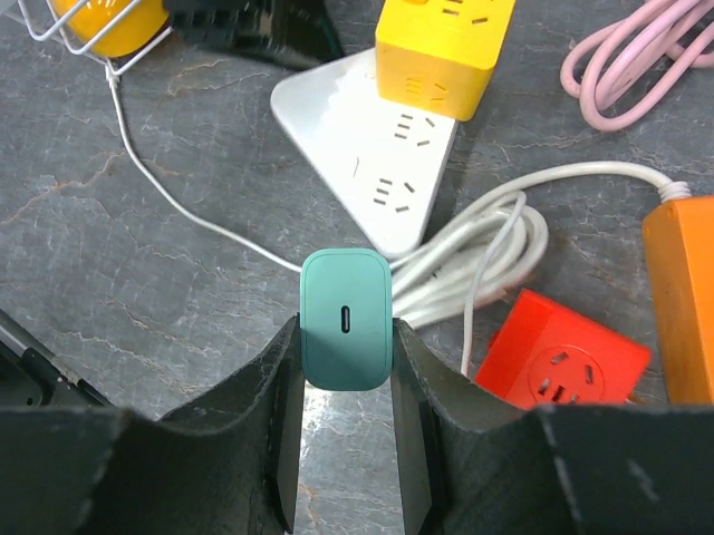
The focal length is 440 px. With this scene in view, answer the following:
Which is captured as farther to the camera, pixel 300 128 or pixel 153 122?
pixel 153 122

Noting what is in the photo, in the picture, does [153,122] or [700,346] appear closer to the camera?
[700,346]

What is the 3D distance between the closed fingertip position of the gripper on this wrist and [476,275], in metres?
0.111

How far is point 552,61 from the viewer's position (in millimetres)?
275

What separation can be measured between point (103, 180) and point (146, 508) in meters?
0.402

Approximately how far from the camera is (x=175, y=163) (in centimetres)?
35.5

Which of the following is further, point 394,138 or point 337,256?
point 394,138

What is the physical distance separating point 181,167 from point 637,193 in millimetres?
323

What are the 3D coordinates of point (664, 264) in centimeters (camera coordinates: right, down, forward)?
(15.6, -0.2, 21.8)

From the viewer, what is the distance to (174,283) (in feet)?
1.106

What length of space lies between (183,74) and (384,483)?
0.355m

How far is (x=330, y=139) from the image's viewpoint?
274 millimetres

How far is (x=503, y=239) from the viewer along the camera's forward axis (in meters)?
0.229

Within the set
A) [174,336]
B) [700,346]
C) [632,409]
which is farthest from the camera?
[174,336]

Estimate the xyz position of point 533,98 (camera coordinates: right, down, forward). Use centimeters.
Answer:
(11.4, -10.8, 27.5)

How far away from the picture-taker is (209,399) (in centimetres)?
8.3

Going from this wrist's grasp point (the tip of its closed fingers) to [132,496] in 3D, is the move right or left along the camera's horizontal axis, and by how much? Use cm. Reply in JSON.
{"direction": "left", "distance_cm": 1.9}

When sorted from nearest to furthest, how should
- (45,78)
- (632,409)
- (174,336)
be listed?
(632,409), (174,336), (45,78)

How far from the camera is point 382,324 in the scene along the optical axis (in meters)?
0.128

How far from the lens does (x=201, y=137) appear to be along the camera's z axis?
35.1 cm

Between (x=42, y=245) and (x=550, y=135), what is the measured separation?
424 mm

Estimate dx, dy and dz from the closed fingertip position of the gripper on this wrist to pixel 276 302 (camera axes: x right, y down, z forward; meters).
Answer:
(-0.054, 0.003, 0.159)

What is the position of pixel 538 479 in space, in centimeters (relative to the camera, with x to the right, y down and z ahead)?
(1.7, 2.0, 4.0)

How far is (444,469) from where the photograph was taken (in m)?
0.065

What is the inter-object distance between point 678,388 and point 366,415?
0.551ft

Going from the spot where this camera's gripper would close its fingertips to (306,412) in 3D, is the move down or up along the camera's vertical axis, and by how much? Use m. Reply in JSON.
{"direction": "down", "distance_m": 0.075}

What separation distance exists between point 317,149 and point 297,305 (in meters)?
0.106
